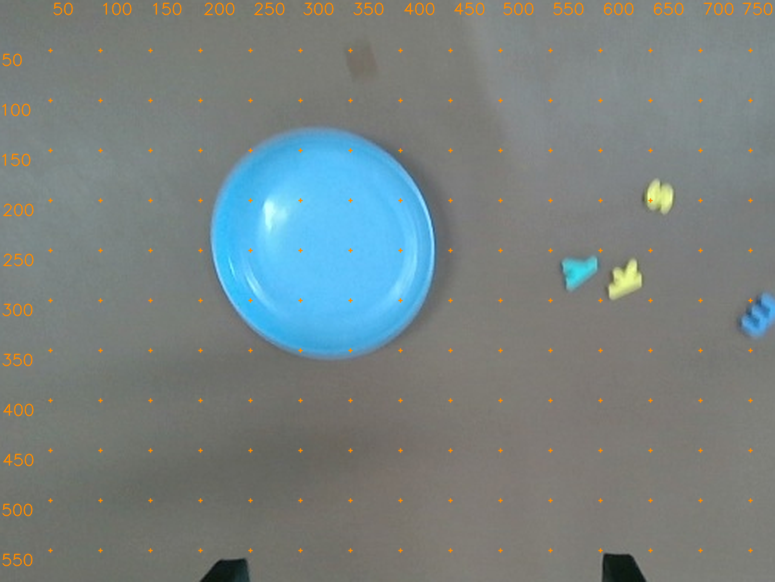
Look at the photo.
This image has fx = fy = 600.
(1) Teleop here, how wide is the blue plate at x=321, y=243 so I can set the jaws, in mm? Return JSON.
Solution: {"value_mm": 197}
